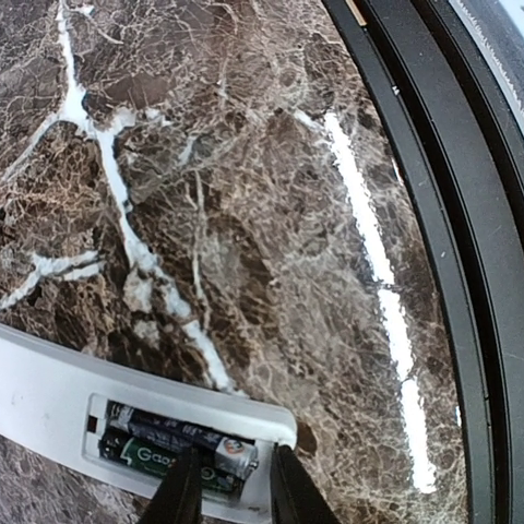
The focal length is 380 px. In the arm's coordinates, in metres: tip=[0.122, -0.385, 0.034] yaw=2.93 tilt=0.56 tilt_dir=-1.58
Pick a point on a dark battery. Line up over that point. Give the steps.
Dark battery: at (233, 455)
Going straight down, the gripper lands at: (237, 459)
Gap right in the picture ≈ -0.001 m
Gap up in the picture ≈ 0.001 m
Picture right, in the arm's axes = (cos(yaw), sin(yaw)) = (cos(2.93), sin(2.93)) = (-0.978, 0.210)
Picture up, in the arm's axes = (-sin(yaw), cos(yaw)) = (-0.210, -0.978)
Move = gap right × picture right + gap up × picture up = -0.001 × (-0.978, 0.210) + 0.001 × (-0.210, -0.978) = (0.001, -0.001) m
Target = tip + move = (0.122, -0.385) + (0.001, -0.001) = (0.123, -0.386) m
Length of the move = √(0.001² + (-0.001)²) = 0.001 m
Lined up to begin with (within 0.02 m)? 0.001 < 0.02, so yes
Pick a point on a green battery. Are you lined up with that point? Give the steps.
Green battery: at (121, 448)
Going straight down, the gripper lands at: (237, 459)
Gap right in the picture ≈ -0.035 m
Gap up in the picture ≈ 0.000 m
Picture right, in the arm's axes = (cos(yaw), sin(yaw)) = (cos(2.93), sin(2.93)) = (-0.978, 0.210)
Picture up, in the arm's axes = (-sin(yaw), cos(yaw)) = (-0.210, -0.978)
Move = gap right × picture right + gap up × picture up = -0.035 × (-0.978, 0.210) + 0.000 × (-0.210, -0.978) = (0.034, -0.007) m
Target = tip + move = (0.122, -0.385) + (0.034, -0.007) = (0.156, -0.392) m
Length of the move = √(0.034² + (-0.007)²) = 0.035 m
Lined up (within 0.02 m)? 0.035 ≥ 0.02, so no
